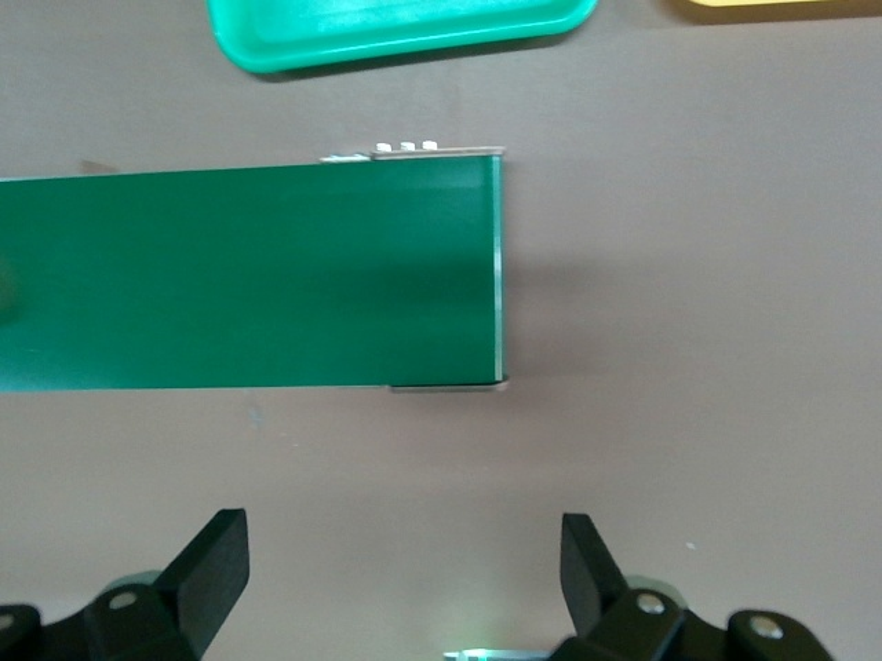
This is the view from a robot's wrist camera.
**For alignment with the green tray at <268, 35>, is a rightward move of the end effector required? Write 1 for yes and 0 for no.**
0

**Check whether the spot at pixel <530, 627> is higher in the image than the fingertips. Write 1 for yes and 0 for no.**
0

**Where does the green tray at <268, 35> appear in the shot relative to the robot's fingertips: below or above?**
above

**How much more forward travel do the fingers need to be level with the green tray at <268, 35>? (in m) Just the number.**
0.234

